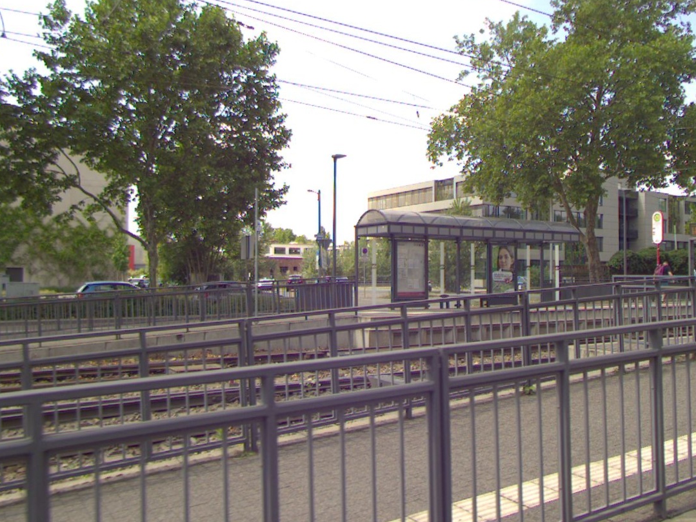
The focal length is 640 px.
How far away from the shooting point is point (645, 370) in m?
6.15

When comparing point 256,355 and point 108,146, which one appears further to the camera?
point 108,146

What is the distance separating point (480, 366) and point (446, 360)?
615 millimetres

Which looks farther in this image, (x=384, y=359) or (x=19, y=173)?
(x=19, y=173)

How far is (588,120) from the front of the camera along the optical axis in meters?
33.4

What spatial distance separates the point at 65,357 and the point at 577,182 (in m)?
28.9

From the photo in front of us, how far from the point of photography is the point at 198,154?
24583 mm

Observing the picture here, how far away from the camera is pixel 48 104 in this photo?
87.4ft

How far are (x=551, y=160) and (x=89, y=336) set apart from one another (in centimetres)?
2728

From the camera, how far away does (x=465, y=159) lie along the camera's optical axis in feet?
129

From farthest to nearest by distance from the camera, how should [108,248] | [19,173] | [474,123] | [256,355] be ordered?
[108,248], [474,123], [19,173], [256,355]

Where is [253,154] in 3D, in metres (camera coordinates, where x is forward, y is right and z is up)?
(25.09, -3.70, 4.04)

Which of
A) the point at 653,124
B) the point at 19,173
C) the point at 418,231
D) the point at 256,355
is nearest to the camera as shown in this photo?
the point at 256,355

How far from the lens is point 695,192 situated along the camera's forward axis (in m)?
54.1

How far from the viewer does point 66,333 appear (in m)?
12.3

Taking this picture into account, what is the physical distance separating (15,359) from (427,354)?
7100 mm

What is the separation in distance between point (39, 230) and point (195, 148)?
41841 millimetres

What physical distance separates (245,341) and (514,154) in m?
24.2

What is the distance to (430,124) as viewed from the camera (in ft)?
130

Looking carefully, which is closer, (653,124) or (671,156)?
(653,124)

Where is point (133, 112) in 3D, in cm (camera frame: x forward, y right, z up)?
(2854, -957, 638)

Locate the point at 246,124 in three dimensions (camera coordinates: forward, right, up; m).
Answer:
(24.75, -3.96, 5.11)

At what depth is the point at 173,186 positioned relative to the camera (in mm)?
25400
